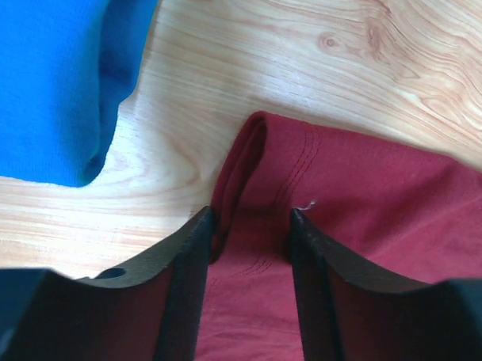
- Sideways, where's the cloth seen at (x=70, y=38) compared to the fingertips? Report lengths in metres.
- Around 0.035 metres left.
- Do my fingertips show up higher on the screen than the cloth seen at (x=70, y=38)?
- No.
